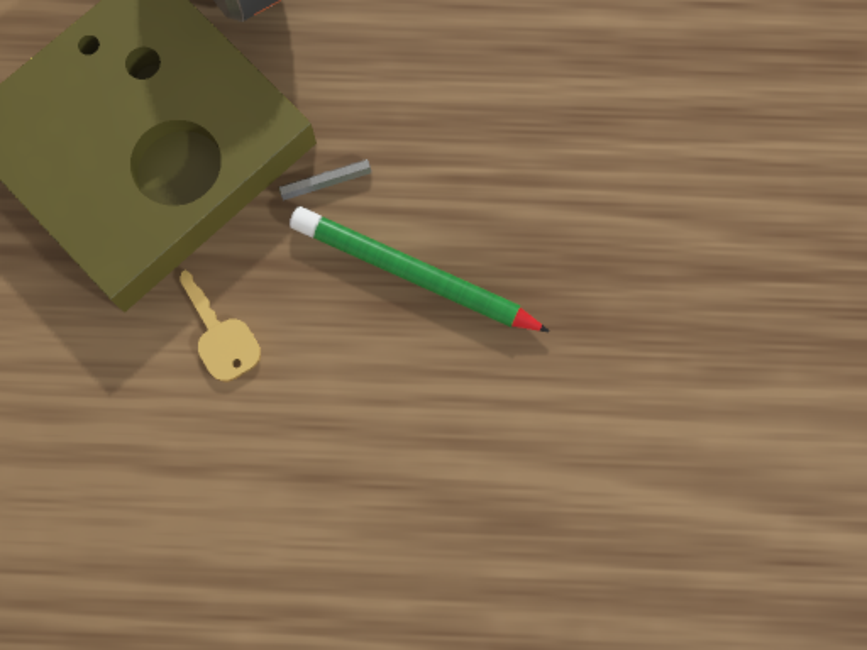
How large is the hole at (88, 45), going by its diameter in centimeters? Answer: 1
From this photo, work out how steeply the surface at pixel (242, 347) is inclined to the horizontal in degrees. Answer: 0
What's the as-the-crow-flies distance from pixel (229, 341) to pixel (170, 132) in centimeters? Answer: 10
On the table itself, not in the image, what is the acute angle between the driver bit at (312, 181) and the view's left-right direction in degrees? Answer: 18
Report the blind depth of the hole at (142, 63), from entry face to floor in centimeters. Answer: 2
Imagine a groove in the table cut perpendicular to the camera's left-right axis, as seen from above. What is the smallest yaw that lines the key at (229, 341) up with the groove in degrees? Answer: 30
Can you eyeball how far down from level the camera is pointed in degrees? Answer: 77
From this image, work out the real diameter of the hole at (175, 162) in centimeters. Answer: 4
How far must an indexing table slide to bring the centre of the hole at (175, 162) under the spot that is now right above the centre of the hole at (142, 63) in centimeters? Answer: 5
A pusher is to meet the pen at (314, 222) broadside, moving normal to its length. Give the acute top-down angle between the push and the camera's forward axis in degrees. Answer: 25
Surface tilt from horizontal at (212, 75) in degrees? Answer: 0
